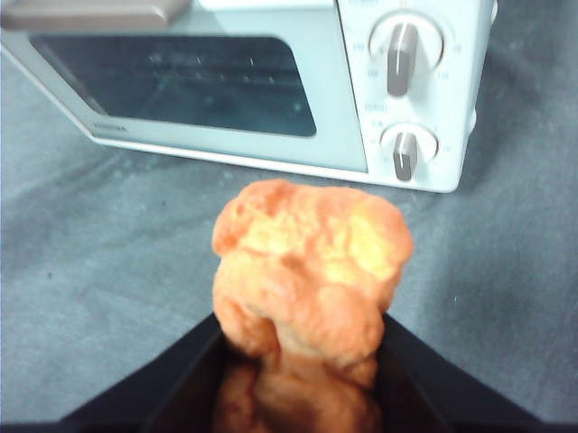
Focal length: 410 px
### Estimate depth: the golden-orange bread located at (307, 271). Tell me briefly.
9.0 cm from the camera.

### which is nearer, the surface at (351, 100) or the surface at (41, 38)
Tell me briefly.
Should be the surface at (351, 100).

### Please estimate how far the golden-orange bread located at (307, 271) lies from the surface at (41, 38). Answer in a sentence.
It comes to 33.6 cm.

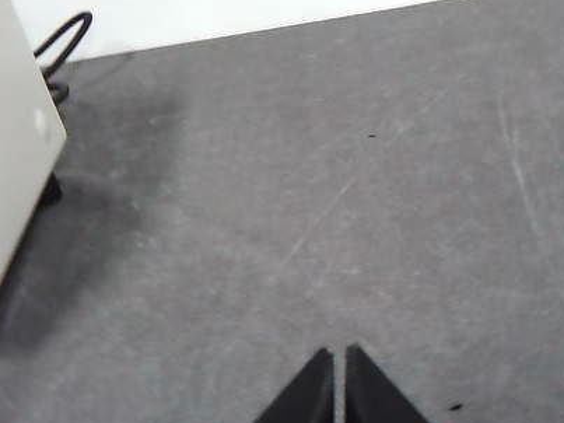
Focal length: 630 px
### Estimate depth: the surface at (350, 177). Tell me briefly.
40.6 cm from the camera.

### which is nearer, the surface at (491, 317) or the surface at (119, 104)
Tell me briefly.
Should be the surface at (491, 317).

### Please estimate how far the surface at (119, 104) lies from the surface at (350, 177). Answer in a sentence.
It comes to 26.4 cm.

